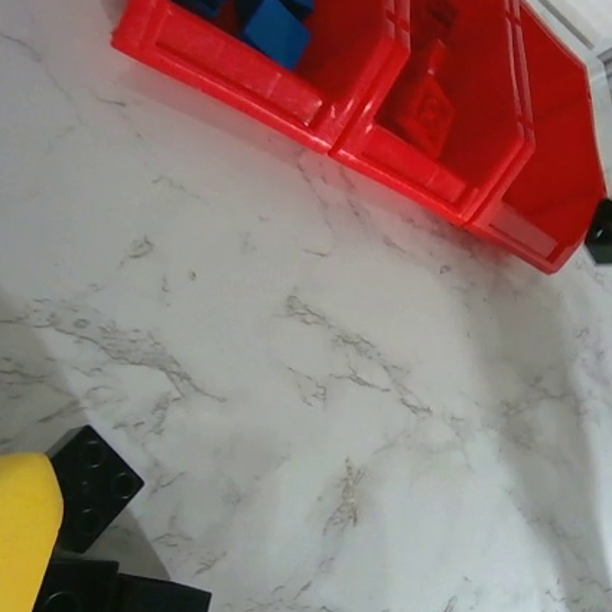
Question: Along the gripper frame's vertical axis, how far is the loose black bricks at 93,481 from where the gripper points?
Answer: down 0.077 m

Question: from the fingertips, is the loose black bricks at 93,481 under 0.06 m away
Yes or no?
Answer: no

